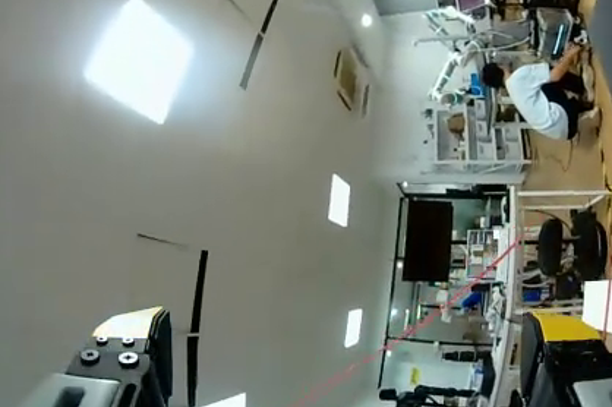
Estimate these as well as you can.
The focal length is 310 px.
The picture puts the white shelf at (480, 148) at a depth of 434.9 centimetres.
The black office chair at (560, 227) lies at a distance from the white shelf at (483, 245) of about 65.6 centimetres.
